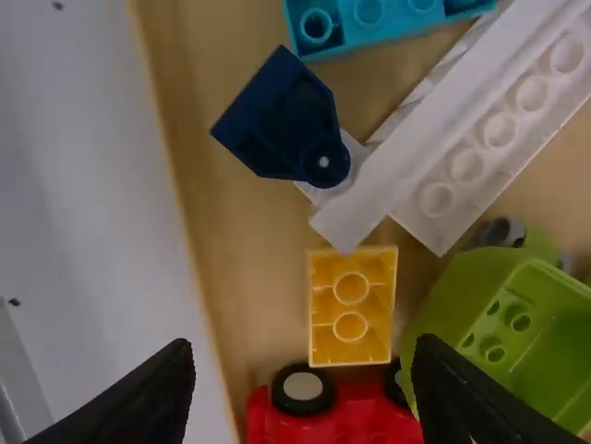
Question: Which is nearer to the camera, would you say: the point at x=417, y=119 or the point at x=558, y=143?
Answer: The point at x=417, y=119

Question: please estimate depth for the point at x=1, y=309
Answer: 0.151 meters

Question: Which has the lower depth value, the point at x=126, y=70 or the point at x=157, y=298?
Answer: The point at x=126, y=70

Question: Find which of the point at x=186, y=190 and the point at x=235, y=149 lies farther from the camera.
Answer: The point at x=186, y=190

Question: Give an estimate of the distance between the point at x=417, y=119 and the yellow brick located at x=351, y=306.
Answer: 0.073 meters

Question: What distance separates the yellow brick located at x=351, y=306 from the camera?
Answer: 0.139 meters

